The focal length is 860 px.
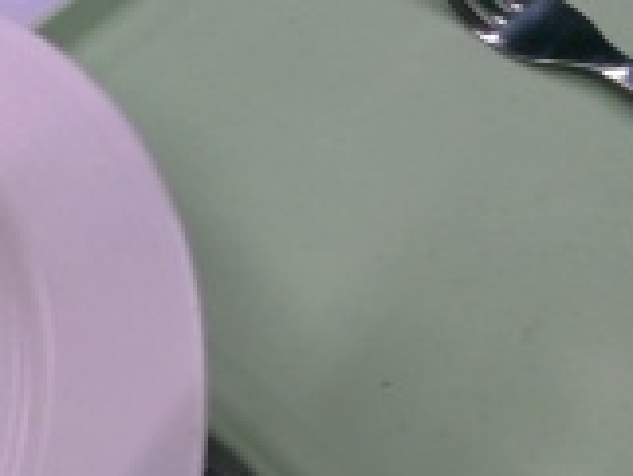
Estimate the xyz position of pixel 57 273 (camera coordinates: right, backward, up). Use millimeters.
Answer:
(-53, -171, -7)

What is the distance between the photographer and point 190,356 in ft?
0.519

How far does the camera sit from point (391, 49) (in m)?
0.237

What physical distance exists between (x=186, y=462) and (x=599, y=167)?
5.03 inches

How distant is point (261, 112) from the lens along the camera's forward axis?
22.5 cm

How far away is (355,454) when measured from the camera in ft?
0.595

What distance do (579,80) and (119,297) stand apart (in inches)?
5.40

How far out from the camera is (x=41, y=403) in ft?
0.534

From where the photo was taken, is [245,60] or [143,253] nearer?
[143,253]

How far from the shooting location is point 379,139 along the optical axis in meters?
0.221

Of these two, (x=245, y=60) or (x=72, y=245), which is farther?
(x=245, y=60)

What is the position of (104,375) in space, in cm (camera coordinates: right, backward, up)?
(-4.0, -16.1, -2.6)

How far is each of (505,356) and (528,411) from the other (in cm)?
1.2

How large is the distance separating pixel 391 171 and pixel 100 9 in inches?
3.75

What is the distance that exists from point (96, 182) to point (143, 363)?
0.041 meters

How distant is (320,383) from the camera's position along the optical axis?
0.618ft

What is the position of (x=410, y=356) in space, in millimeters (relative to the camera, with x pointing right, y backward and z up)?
(20, -192, -25)

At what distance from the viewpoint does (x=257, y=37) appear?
23.8 centimetres

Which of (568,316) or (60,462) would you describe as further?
(568,316)

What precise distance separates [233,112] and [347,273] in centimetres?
5.5

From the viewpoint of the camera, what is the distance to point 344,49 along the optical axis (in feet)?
0.775
